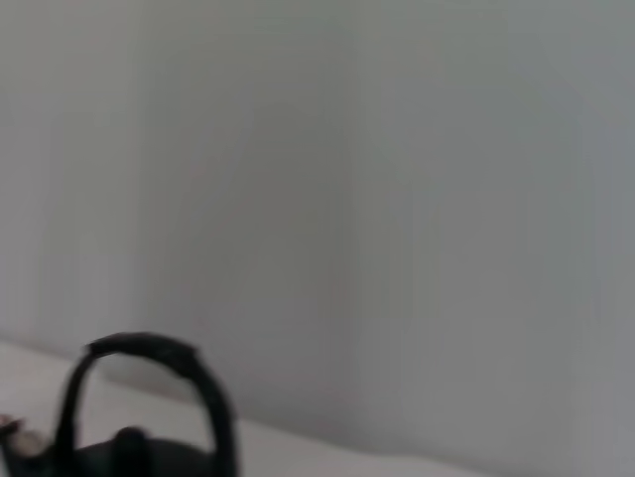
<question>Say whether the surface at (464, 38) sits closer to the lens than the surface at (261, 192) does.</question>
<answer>Yes.</answer>
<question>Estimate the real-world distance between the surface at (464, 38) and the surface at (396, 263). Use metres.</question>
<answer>0.202 m.</answer>
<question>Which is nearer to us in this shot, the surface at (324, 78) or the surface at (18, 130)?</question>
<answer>The surface at (324, 78).</answer>
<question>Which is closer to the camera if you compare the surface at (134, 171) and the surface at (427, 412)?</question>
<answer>The surface at (427, 412).</answer>
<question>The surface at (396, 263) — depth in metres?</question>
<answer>0.555 m.</answer>
